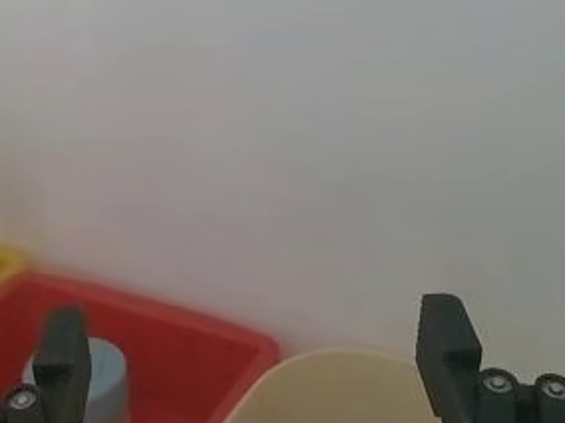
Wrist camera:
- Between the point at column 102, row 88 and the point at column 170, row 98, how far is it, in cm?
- about 4.4 cm
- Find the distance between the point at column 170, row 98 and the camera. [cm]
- about 41.4 cm
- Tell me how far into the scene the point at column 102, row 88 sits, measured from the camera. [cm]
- about 43.0 cm
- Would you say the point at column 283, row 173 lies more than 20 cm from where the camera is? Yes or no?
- yes
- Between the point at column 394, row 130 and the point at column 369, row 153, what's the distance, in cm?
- about 1.9 cm
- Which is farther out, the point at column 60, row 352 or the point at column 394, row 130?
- the point at column 394, row 130
